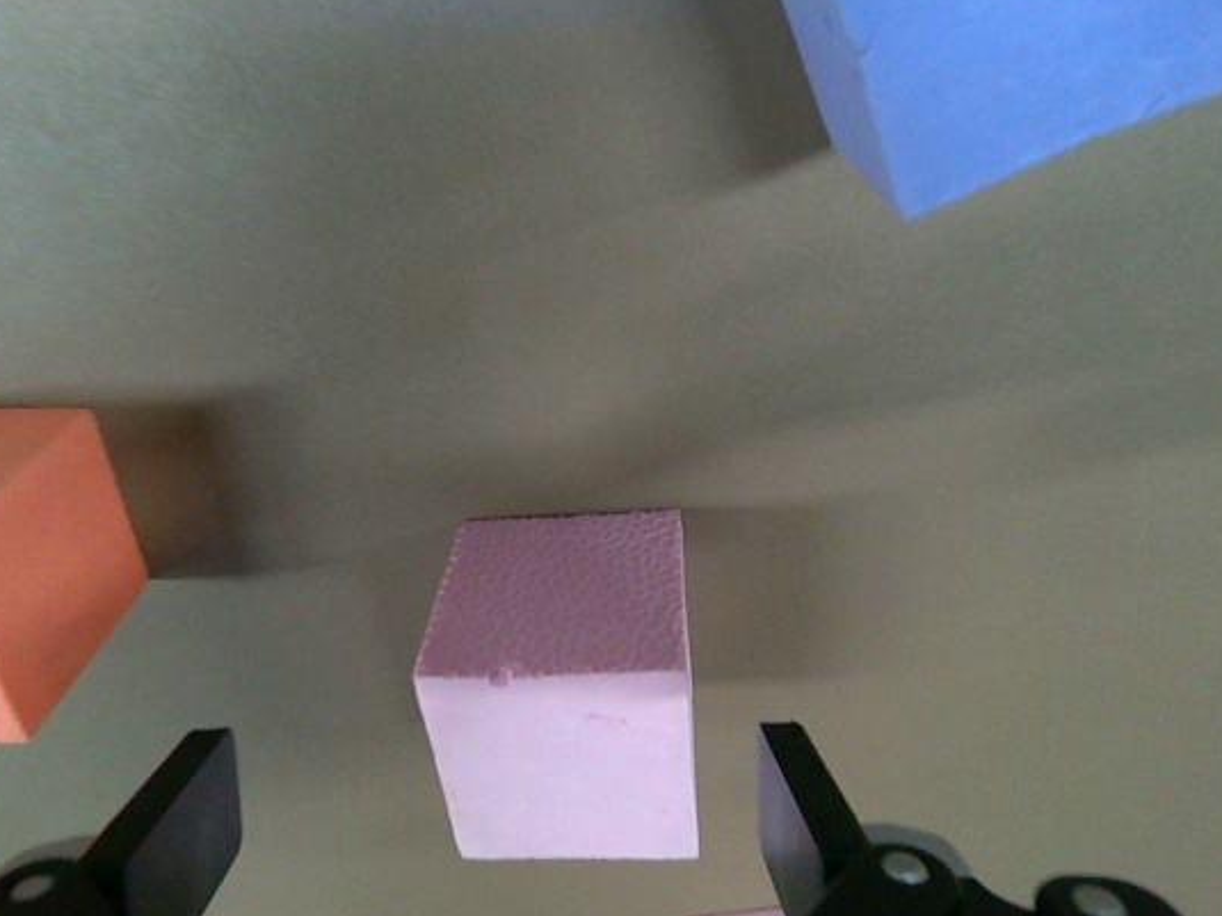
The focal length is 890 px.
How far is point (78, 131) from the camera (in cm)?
19.6
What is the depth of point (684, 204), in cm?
19.1
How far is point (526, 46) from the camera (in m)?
0.178
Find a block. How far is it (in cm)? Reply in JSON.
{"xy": [556, 652], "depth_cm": 18.7}
